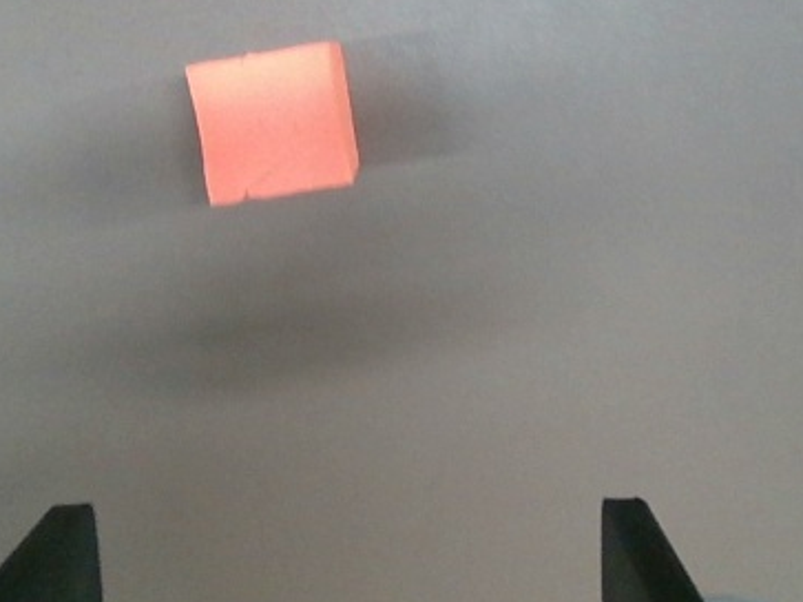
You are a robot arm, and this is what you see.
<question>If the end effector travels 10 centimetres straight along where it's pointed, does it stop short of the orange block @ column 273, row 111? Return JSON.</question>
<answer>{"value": true}</answer>
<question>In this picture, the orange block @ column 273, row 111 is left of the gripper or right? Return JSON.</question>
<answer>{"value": "left"}</answer>
